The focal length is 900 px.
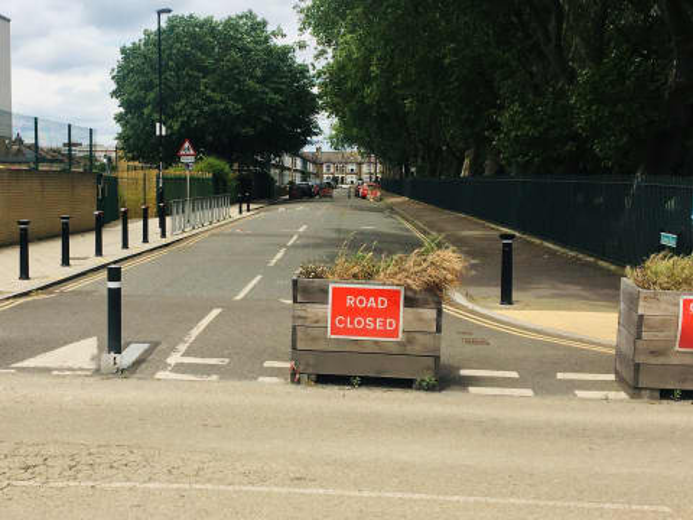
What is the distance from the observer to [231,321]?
11.1 m

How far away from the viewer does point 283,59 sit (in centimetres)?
6192

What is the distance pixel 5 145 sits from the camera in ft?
73.1

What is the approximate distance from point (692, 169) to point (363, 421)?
73.7ft

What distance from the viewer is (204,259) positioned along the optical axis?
19731 millimetres

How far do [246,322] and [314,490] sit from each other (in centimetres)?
612

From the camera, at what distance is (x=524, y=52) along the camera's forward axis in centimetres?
2928

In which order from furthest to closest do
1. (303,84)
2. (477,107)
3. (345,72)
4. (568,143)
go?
(303,84), (345,72), (477,107), (568,143)

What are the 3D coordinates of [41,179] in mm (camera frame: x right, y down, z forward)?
(-8611, -2267, 24657)

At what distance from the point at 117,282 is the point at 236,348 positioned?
5.53 ft

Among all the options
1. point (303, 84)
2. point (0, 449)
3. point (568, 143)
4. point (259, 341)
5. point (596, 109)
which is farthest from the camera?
point (303, 84)

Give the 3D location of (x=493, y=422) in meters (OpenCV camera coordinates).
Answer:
(1.08, 1.21, 6.81)

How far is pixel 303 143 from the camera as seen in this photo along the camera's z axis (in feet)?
215

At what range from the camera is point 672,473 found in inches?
224

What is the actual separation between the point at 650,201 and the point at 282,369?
33.8 feet

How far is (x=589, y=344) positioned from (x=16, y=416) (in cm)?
643

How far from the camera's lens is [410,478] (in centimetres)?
533

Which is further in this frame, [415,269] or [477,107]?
[477,107]

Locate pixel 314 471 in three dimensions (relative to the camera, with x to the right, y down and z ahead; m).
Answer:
(-0.20, 1.27, 5.38)

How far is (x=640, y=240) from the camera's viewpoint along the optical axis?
17057 mm

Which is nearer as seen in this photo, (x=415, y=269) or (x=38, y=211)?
(x=415, y=269)

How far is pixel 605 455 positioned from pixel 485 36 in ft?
81.4

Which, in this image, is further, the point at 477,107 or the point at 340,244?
the point at 477,107
